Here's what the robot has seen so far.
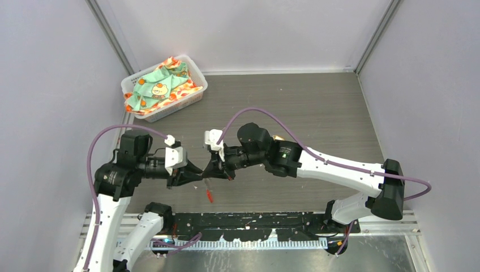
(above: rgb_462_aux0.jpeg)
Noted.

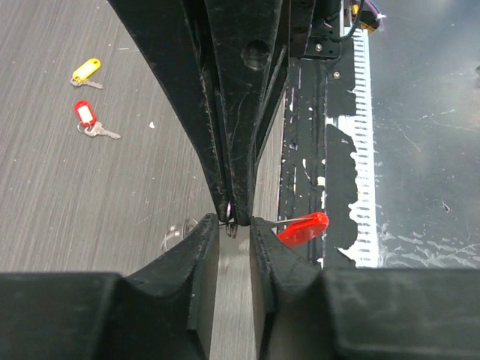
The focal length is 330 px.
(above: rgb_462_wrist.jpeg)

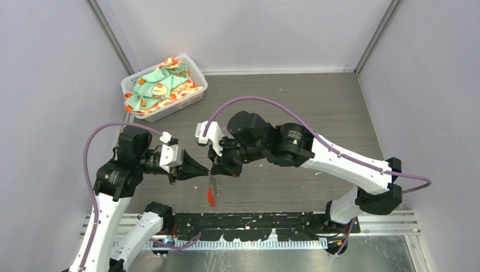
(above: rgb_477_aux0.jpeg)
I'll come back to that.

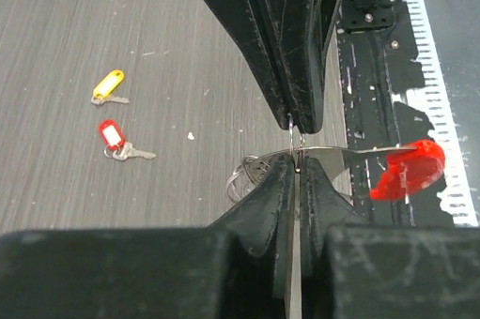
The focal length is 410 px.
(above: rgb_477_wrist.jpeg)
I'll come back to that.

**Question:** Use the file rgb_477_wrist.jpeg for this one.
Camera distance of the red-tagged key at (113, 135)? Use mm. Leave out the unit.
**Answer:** 508

